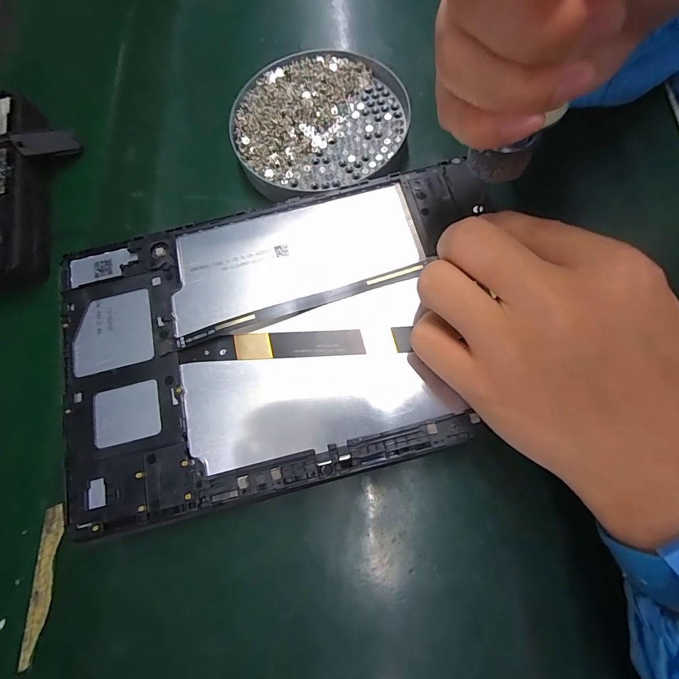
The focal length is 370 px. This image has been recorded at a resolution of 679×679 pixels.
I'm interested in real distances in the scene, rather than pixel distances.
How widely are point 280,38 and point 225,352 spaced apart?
0.258 meters

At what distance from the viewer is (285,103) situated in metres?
0.241

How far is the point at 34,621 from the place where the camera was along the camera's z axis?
0.570 ft

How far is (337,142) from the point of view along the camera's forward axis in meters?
0.239

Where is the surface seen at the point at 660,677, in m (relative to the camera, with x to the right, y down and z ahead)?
(0.102, 0.107, 0.117)

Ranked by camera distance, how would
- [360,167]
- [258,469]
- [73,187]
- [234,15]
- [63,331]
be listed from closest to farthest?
[258,469], [63,331], [360,167], [73,187], [234,15]

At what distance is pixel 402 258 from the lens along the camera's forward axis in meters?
0.195

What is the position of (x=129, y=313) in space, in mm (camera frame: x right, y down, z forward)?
(-112, -13, 194)

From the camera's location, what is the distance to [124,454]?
171mm

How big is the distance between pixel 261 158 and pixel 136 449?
0.601 feet

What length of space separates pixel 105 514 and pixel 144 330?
0.286 ft

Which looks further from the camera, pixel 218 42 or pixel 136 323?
pixel 218 42

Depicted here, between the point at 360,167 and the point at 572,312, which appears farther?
the point at 360,167

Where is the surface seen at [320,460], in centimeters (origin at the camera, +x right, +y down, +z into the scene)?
(-0.9, 5.5, 16.6)

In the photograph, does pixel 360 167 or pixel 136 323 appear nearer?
pixel 136 323

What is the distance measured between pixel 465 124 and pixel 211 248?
0.139 meters

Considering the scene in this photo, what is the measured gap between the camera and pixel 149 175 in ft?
0.825

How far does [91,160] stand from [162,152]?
0.058 m

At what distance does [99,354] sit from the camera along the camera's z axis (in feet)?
0.612

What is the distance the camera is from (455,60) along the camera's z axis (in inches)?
4.61

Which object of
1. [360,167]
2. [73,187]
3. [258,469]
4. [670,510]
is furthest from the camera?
[73,187]

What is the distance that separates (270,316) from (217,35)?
257 millimetres

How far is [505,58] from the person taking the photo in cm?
10.7
